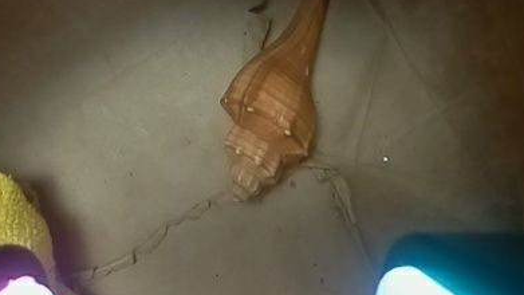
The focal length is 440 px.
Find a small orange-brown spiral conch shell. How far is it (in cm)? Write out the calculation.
Location: (271, 101)
Edges: (231, 82), (311, 92)
Size in the image = √((311 - 231)² + (92 - 82)²) = 81 px
Physical size ≈ 2.7 cm
Distance = focal length × physical size / size in the image = 440 × 2.7 / 81 = 14.7 cm
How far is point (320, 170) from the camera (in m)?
0.17
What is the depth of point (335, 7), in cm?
16.7
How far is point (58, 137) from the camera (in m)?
0.17
